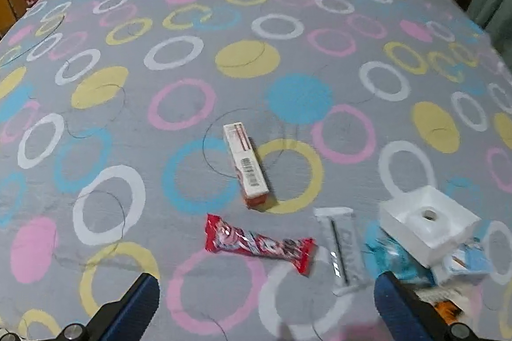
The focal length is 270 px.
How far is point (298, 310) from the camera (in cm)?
27.0
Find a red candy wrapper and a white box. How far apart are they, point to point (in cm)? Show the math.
Red candy wrapper: at (221, 235), depth ≈ 27.9 cm
White box: at (428, 223), depth ≈ 26.8 cm
Gap in the image plane ≈ 23.3 cm
Depth gap = 27.9 - 26.8 = 1.1 cm
Total distance = √(gap in the image plane² + depth gap²) = √(23.3² + 1.1²) = 23.3 cm
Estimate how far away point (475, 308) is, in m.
0.278
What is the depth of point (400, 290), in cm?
9.0
